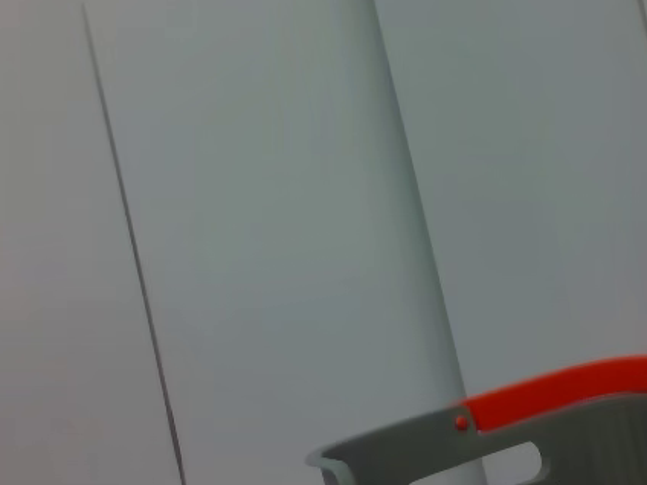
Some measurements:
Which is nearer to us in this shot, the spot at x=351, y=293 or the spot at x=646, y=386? the spot at x=646, y=386
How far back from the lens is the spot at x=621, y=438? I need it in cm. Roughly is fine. 62 cm
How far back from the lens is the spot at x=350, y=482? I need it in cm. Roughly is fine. 48 cm
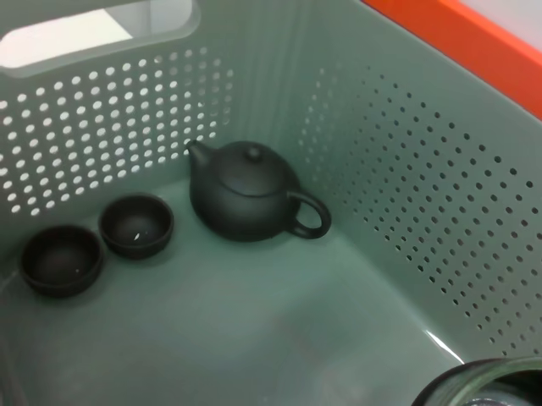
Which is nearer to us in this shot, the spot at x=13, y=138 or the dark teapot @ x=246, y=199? the spot at x=13, y=138
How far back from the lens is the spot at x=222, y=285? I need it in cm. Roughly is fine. 35 cm
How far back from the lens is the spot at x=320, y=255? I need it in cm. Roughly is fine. 38 cm
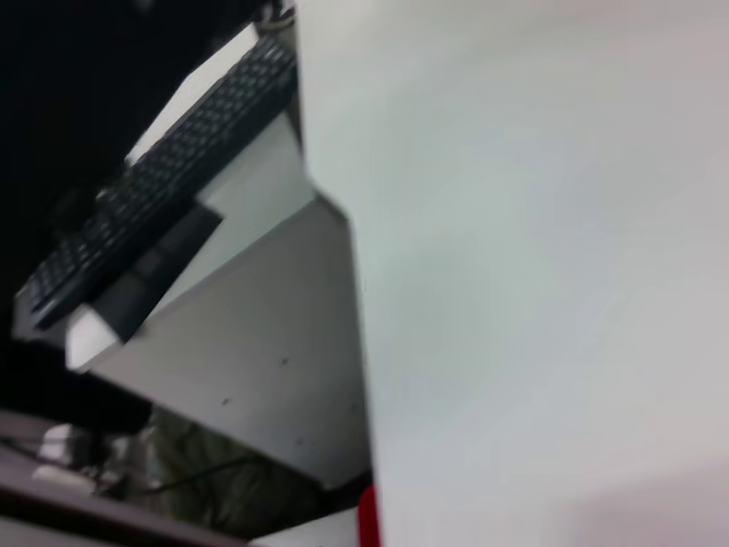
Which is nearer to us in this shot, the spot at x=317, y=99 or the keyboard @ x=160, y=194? the spot at x=317, y=99
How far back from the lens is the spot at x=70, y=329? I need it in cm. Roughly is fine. 82 cm
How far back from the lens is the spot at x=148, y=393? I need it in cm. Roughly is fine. 83 cm
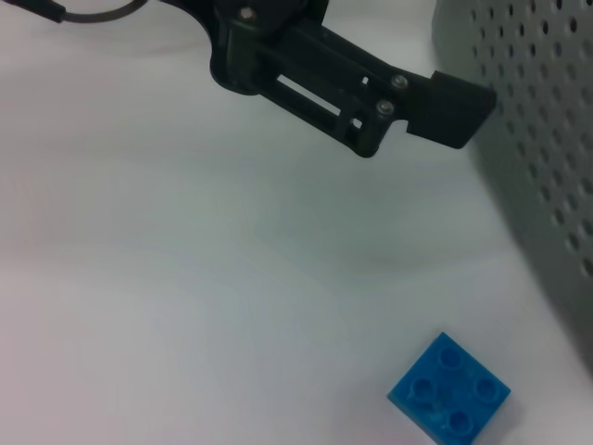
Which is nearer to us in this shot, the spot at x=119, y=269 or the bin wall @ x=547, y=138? the bin wall @ x=547, y=138
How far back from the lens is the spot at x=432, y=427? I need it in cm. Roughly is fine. 21 cm
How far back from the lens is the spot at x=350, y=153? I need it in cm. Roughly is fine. 28 cm
